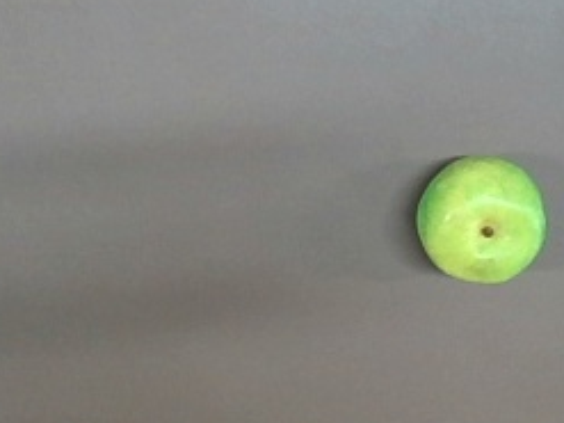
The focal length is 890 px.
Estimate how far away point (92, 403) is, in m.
0.649
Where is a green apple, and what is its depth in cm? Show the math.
Location: (482, 211)
Edges: (416, 220), (544, 220)
Size in pixels = 544 − 416 = 128 px
Real size ≈ 8.0 cm
Distance from the camera = focal length × real size / size in pixels = 890 × 8.0 / 128 = 55.6 cm
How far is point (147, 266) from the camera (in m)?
0.624
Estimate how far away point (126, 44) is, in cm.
58.7
